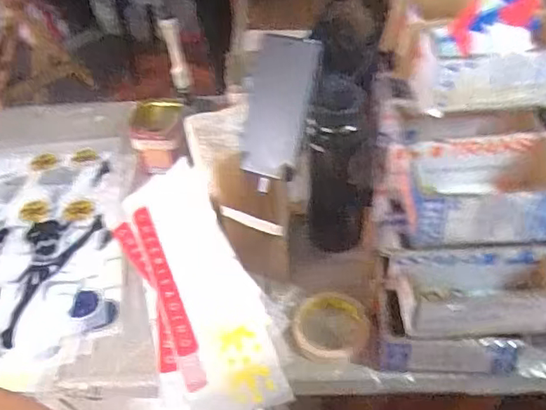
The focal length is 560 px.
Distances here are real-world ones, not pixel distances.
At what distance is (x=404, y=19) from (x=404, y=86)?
0.081 metres

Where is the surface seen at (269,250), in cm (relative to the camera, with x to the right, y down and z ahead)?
(-0.4, 6.3, 76.5)

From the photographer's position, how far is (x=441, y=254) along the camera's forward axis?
0.607 metres

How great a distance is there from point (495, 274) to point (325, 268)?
26.7 centimetres

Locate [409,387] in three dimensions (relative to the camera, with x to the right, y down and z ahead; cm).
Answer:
(17.0, 22.6, 69.2)

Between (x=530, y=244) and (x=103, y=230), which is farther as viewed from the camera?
(x=103, y=230)

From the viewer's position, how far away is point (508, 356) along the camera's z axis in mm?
638

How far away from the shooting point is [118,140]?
3.443 feet

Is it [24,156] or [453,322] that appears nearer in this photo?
[453,322]

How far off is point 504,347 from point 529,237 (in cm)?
12.8

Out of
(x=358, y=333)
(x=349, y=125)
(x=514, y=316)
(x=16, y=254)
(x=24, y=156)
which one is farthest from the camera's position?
(x=24, y=156)

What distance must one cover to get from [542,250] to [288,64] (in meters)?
0.466

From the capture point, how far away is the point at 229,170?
0.716 metres

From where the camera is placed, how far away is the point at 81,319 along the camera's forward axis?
770 mm

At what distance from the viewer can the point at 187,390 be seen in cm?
69.0

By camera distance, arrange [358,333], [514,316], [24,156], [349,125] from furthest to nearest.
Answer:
[24,156]
[358,333]
[349,125]
[514,316]

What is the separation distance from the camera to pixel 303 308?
2.430 feet

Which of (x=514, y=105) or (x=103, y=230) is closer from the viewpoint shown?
(x=514, y=105)

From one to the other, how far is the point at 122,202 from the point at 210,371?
1.122 ft

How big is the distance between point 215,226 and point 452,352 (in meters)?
0.363

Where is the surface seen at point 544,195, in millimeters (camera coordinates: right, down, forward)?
(268, -9, 546)

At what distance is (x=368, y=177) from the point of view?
0.717 metres

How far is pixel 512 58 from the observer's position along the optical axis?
1.908ft
